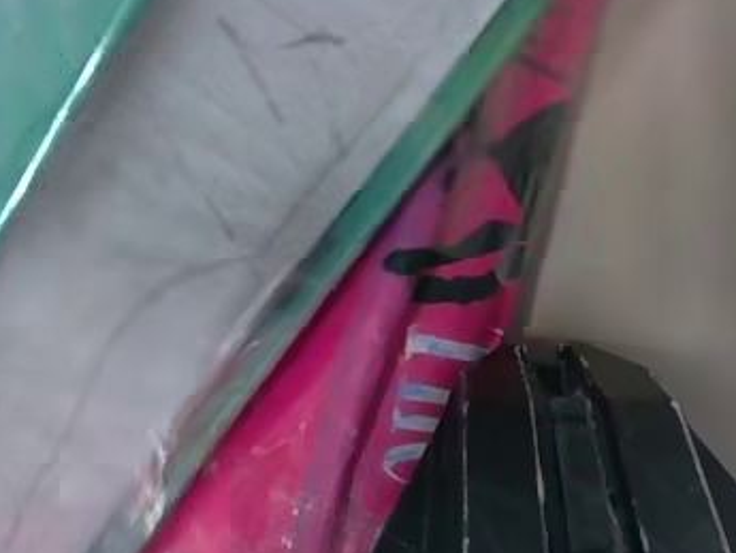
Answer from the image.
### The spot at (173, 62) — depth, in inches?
2.8 in

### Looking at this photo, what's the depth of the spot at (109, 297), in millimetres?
81 mm

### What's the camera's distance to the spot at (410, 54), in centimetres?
7.3 cm

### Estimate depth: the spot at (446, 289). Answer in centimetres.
8.3 cm

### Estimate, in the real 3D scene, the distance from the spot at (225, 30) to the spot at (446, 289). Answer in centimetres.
3.2 cm

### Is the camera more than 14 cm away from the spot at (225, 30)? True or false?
false

